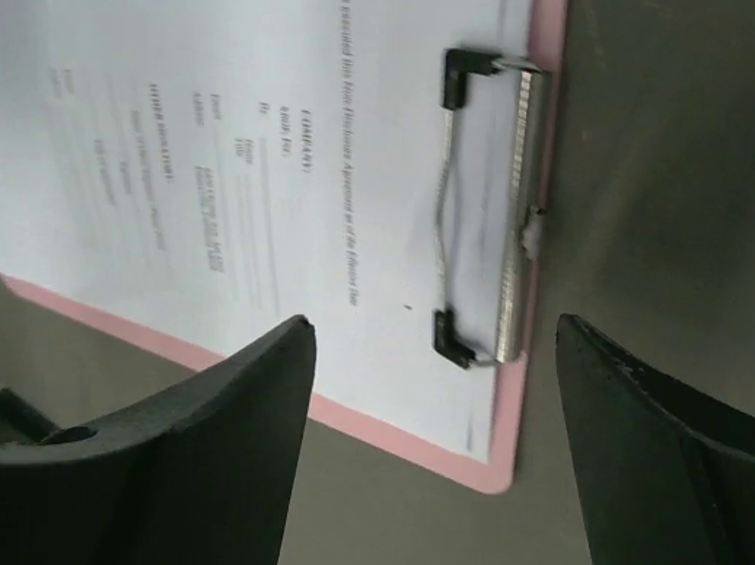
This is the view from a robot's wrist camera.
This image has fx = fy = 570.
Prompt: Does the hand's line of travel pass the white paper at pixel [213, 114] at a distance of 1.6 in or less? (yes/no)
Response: No.

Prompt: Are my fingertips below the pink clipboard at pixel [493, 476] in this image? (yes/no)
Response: No.

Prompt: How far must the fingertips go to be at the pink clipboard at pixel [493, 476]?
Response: 8.8 cm.

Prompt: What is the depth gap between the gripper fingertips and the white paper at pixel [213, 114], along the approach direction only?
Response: 8.5 cm.

